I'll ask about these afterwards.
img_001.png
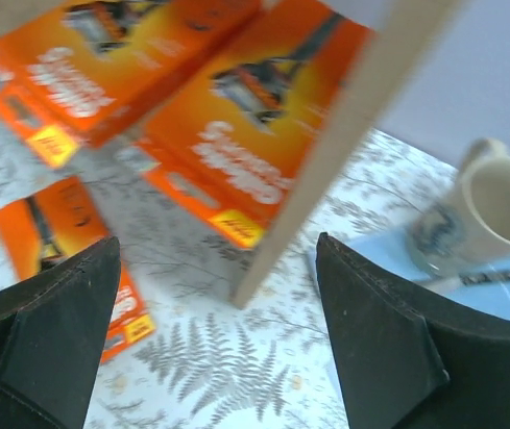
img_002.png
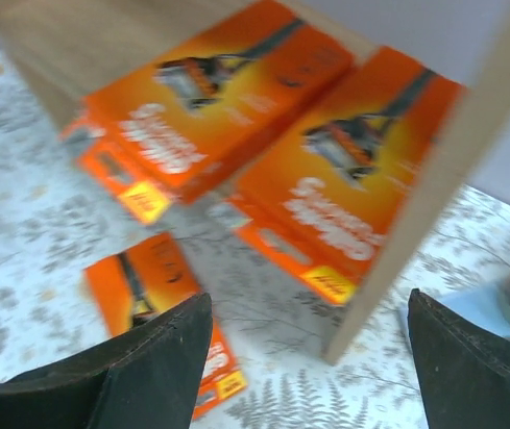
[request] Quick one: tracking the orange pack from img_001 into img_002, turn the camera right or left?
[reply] Right.
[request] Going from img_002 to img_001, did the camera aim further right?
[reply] Yes.
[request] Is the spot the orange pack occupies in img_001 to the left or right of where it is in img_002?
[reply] Left.
